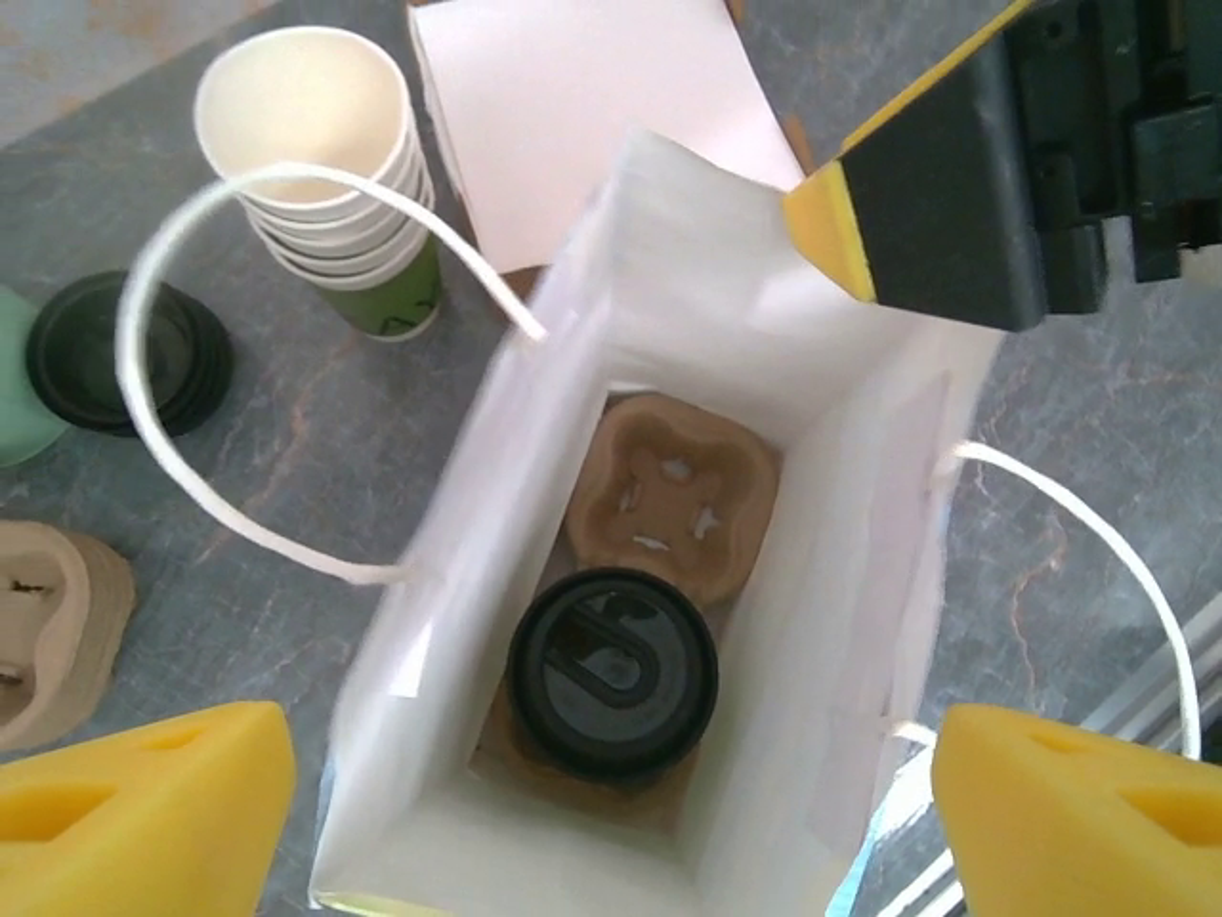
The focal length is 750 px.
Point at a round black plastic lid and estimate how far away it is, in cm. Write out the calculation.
Pixel: (611, 673)
Opposite edges: (583, 778), (641, 574)
Apparent size = sqrt((641 - 583)^2 + (778 - 574)^2) = 212 px
Physical size ≈ 8.5 cm
Distance = focal length * physical size / apparent size = 750 * 8.5 / 212 = 30.1 cm
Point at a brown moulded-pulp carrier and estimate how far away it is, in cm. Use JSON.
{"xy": [678, 501], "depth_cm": 44.5}
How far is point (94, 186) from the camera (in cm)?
49.0
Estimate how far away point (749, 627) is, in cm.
35.9
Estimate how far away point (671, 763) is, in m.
0.302
